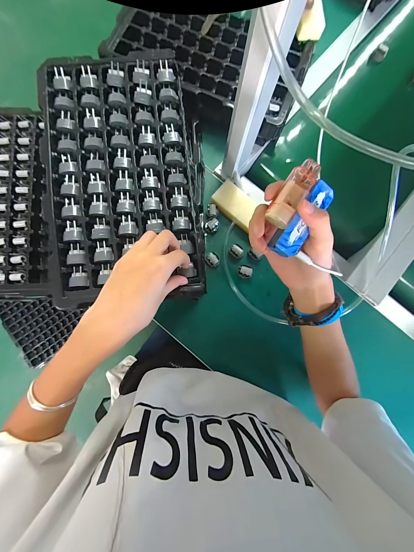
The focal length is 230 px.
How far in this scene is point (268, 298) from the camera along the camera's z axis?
435 mm

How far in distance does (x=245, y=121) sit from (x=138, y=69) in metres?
0.176

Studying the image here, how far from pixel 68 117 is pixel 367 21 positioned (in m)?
0.703

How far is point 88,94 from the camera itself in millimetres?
327

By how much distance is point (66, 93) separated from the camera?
0.328 metres

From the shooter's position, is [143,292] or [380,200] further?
[380,200]

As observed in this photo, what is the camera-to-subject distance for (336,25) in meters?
0.521

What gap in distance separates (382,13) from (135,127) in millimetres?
662

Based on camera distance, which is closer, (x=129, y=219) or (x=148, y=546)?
(x=148, y=546)

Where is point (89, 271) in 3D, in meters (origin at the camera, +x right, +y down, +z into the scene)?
(-0.164, -0.007, 0.315)

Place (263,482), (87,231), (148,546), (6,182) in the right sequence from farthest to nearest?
(6,182) > (87,231) > (263,482) > (148,546)

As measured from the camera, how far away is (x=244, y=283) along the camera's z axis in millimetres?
442

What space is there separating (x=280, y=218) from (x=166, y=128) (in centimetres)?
22.8

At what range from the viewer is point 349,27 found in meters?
0.510

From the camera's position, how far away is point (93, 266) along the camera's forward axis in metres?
0.316

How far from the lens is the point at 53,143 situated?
1.031 feet

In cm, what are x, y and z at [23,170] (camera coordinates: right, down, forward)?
(-34.1, -19.7, 42.2)

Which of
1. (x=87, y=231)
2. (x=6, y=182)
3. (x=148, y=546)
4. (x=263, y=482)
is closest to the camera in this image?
(x=148, y=546)

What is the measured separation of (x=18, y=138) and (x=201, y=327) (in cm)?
50.4

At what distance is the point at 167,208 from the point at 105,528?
309mm

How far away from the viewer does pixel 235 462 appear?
0.703 ft

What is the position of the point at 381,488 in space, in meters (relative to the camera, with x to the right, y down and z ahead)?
(0.160, 0.195, 0.207)

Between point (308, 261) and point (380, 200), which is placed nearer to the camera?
point (308, 261)
